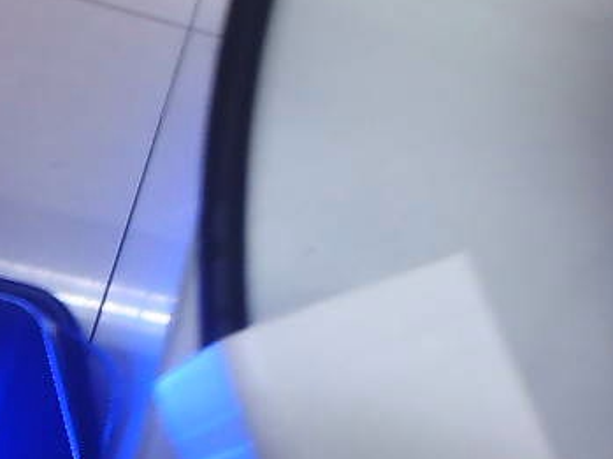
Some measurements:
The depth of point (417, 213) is 137 mm.
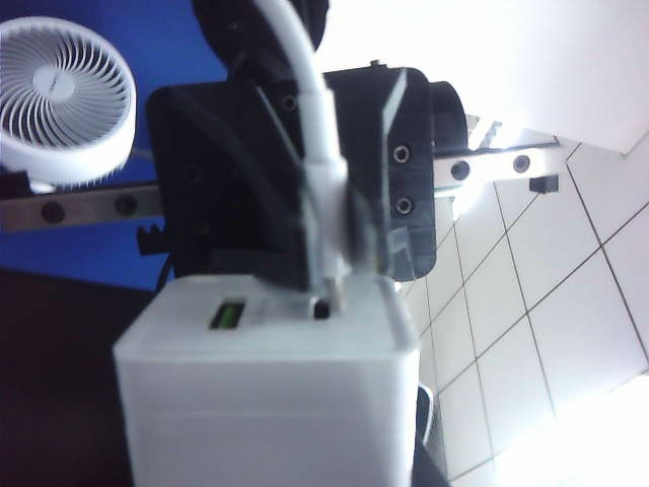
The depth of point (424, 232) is 169 mm.
